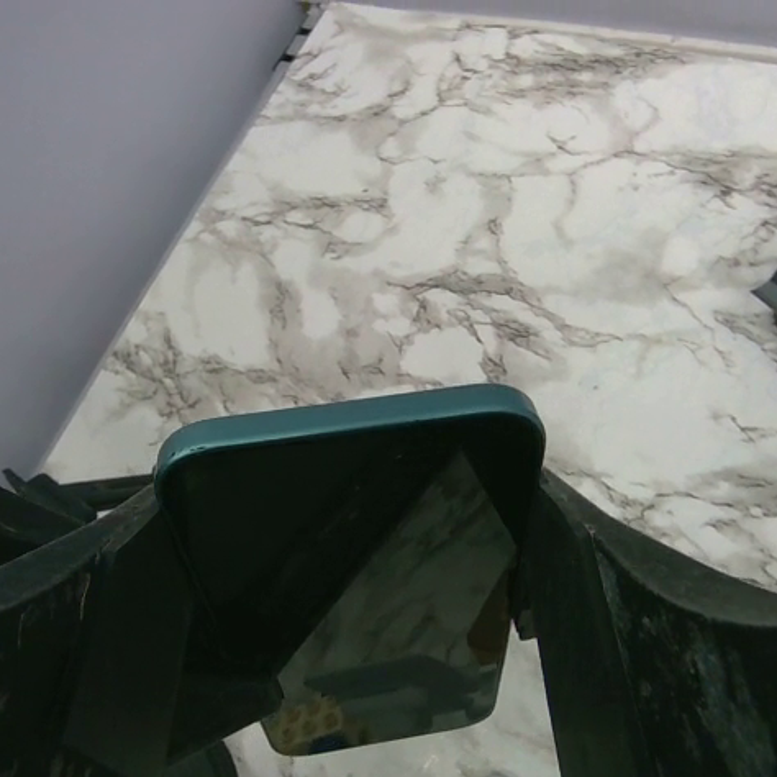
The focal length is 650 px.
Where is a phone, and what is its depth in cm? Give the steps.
Pixel: (348, 531)
Endpoints: (199, 594), (514, 552)
Apparent span = √((514 - 199)² + (594 - 552)²) = 318 px
Actual span ≈ 6.6 cm
Depth = focal length · actual span / apparent span = 650 · 6.6 / 318 = 13.5 cm
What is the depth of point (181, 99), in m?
0.54
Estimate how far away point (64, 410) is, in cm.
55.3
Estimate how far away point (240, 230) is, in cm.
51.2
